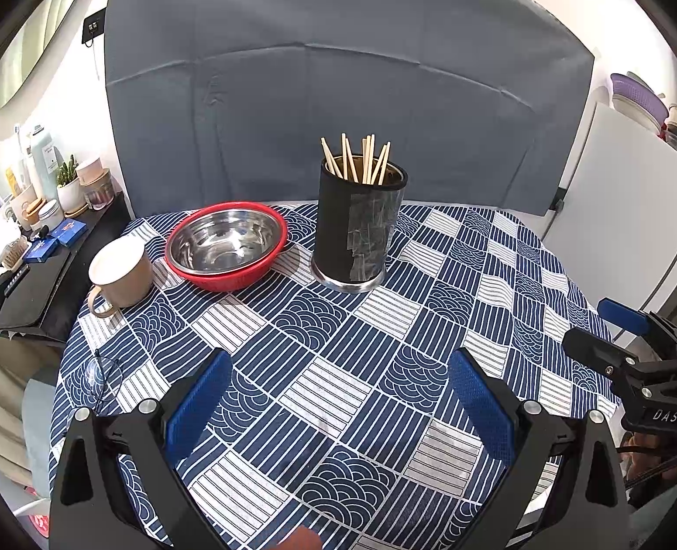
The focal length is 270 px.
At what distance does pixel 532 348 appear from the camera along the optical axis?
331 millimetres

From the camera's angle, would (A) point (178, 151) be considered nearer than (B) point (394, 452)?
No

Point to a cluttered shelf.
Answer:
(39,235)

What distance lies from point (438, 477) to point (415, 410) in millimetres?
84

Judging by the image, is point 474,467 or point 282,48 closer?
point 474,467

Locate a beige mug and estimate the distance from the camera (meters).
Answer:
(121,274), 0.264 meters

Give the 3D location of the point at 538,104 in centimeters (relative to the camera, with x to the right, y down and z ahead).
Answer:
(49.5, -42.0, 42.0)

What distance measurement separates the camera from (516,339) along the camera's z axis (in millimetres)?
335

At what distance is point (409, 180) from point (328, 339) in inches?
15.83

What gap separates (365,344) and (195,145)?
0.444 metres

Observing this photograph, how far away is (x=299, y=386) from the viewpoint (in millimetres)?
270

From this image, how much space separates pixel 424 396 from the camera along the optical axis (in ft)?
0.895

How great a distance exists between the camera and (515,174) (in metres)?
0.568

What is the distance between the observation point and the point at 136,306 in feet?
1.010

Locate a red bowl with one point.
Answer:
(234, 282)

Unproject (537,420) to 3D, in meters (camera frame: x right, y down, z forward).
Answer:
(0.061, 0.045, 0.056)

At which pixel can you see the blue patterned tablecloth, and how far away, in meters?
(340, 340), 0.319 meters

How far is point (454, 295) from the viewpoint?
1.300 ft

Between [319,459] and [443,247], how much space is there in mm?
420

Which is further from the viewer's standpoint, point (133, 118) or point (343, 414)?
point (133, 118)

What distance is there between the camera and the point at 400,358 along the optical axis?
12.13 inches

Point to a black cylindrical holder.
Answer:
(359, 233)
